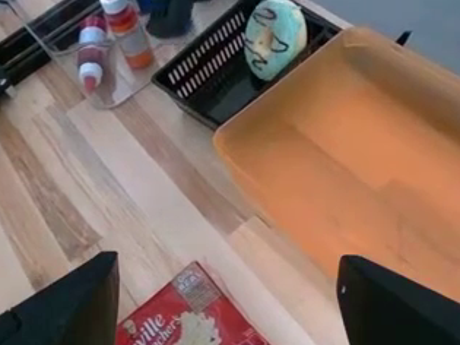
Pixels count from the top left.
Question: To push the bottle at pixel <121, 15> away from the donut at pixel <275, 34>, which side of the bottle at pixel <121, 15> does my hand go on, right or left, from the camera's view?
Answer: right

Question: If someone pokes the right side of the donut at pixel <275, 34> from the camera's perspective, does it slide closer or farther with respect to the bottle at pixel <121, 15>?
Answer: closer

